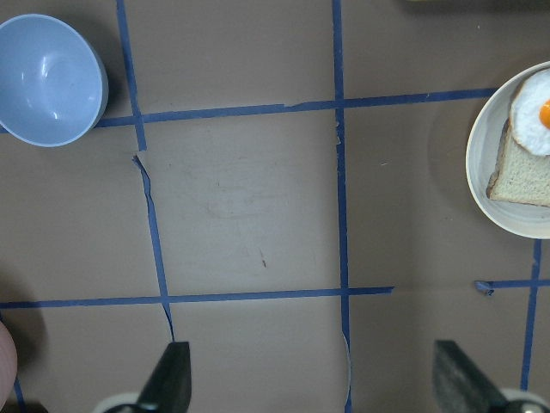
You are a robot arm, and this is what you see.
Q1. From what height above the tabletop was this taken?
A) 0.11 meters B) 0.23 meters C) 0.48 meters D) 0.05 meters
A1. C

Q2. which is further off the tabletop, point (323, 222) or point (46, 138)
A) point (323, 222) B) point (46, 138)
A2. B

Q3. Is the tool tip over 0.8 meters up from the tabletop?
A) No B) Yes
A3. A

